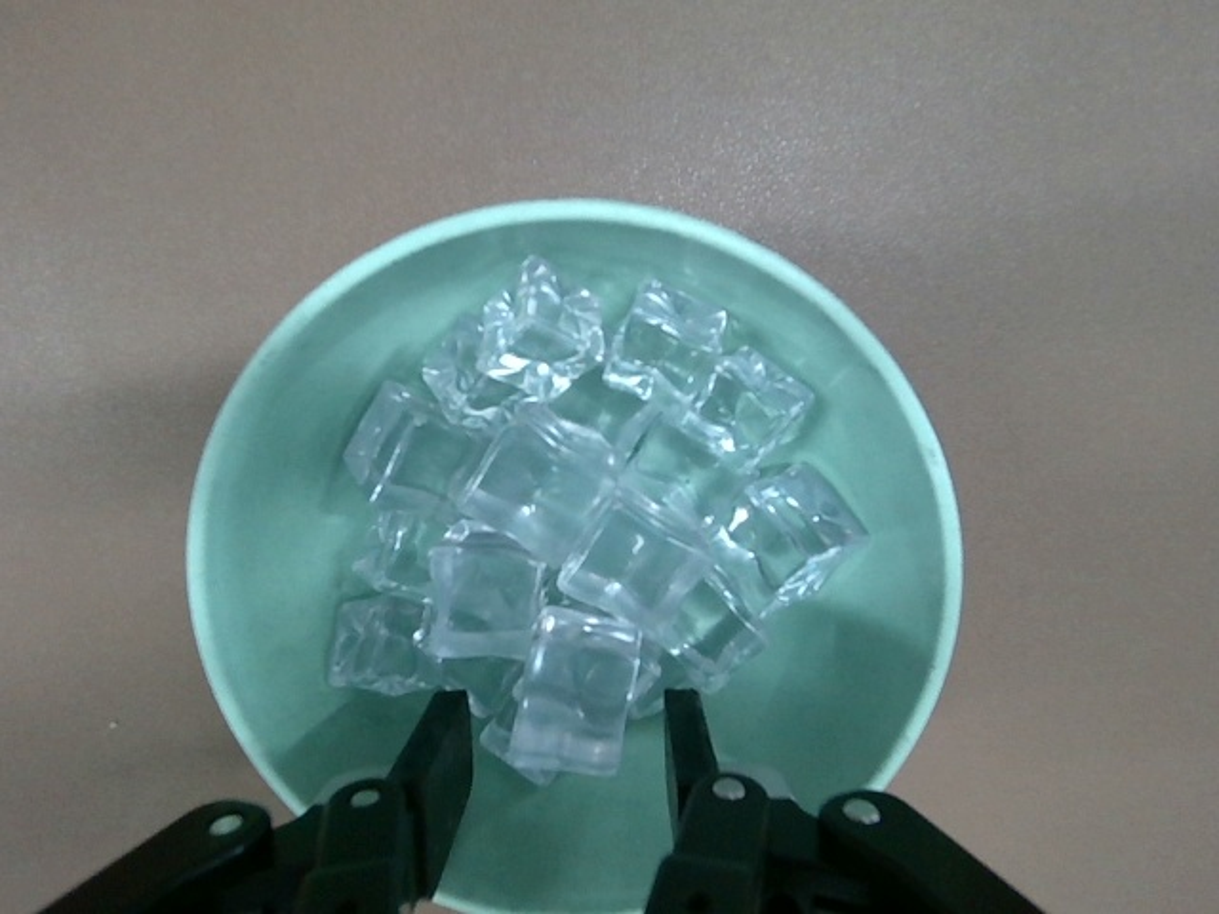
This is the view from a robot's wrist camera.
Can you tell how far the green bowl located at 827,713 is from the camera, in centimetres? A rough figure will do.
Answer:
14 centimetres, roughly.
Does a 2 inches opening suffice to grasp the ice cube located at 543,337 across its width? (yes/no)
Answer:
Yes.
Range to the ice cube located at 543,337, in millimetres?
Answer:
Close to 139 millimetres.
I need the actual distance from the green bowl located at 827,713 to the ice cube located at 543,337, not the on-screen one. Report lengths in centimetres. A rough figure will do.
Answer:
roughly 9 centimetres
